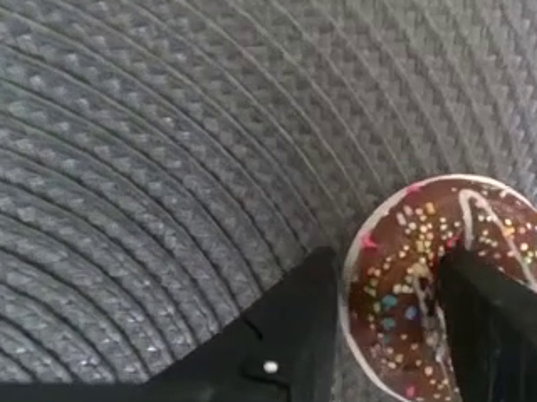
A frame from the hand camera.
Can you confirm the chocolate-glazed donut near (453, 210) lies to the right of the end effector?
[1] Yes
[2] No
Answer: 1
